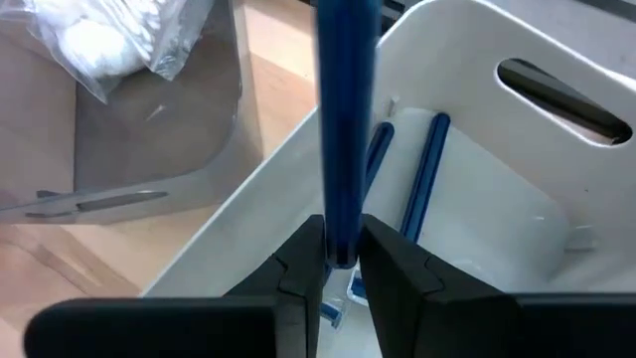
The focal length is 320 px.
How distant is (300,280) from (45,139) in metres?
0.24

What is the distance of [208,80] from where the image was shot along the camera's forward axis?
219mm

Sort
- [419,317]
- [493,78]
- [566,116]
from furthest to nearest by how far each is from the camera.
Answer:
[566,116], [493,78], [419,317]

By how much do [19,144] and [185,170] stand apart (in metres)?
0.12

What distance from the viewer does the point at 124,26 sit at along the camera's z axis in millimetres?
181

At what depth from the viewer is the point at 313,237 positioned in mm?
86

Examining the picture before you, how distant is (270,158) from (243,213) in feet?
0.09

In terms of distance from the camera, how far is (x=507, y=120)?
0.531 ft

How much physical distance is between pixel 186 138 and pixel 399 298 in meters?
0.18

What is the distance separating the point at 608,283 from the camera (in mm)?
139

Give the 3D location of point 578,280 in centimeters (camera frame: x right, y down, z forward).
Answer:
(12.6, 5.0, 15.4)

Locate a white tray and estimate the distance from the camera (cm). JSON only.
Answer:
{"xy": [556, 229], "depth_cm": 17.5}

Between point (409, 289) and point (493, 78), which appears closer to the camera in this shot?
point (409, 289)

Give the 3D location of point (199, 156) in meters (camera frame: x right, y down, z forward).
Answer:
(-0.074, -0.013, 0.206)

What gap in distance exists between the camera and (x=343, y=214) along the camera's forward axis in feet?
0.28

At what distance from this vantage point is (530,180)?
7.09 inches

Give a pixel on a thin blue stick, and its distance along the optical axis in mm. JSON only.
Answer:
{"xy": [342, 118], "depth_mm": 66}

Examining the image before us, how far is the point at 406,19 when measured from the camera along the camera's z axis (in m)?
0.13

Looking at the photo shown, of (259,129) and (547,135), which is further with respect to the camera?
(259,129)
